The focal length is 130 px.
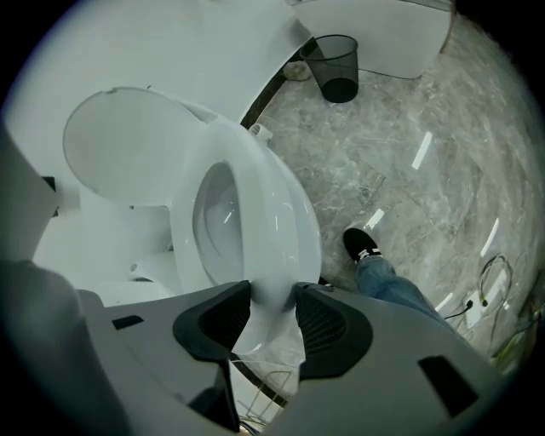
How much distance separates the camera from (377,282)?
0.298 m

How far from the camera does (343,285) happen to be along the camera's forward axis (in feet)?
1.602

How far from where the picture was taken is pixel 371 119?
39.8 cm

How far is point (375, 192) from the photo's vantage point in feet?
1.391

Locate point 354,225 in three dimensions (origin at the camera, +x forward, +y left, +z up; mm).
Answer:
(470, -325, -18)

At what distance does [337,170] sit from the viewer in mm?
499

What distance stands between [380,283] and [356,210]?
285mm

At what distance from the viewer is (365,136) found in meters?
0.423

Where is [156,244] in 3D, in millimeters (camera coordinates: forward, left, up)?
(756, 895, -182)

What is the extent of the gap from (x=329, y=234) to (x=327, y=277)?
198 mm

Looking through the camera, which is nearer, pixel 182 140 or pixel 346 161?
pixel 182 140

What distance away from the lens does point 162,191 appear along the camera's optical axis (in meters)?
0.340

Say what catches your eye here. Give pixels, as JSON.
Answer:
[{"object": "seat", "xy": [265, 214]}]

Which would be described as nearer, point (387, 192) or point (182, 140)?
point (182, 140)

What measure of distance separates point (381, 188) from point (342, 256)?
320 millimetres

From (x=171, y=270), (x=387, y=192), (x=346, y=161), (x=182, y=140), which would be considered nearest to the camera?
(x=182, y=140)

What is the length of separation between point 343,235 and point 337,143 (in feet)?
1.337

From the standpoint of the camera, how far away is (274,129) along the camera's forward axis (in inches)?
25.85
